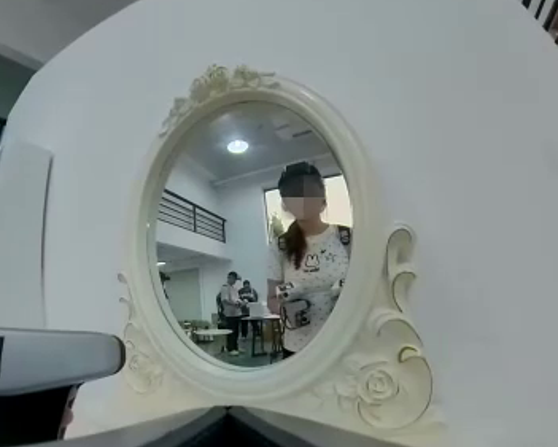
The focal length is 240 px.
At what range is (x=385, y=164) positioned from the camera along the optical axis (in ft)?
1.310

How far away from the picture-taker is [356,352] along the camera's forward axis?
12.88 inches

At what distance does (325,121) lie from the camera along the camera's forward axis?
42.7 centimetres

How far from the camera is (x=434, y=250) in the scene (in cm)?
34.8

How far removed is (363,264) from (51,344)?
364 mm

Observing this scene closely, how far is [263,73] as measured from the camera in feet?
1.606

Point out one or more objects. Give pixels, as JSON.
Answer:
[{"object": "mirror", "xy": [255, 248]}]

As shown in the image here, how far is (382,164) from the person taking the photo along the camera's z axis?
400mm

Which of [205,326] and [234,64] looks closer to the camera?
[205,326]

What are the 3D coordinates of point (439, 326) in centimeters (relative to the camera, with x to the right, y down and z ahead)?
(24.5, 13.7, 31.5)

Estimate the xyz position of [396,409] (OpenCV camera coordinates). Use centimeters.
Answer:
(19.2, 26.0, 28.3)

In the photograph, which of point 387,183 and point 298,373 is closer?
point 298,373

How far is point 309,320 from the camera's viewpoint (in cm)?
38.0

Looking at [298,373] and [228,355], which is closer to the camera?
[298,373]

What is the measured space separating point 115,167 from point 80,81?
871 millimetres

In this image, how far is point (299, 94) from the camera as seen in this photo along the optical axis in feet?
1.495

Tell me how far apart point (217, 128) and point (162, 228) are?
0.265m

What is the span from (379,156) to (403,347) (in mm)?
296
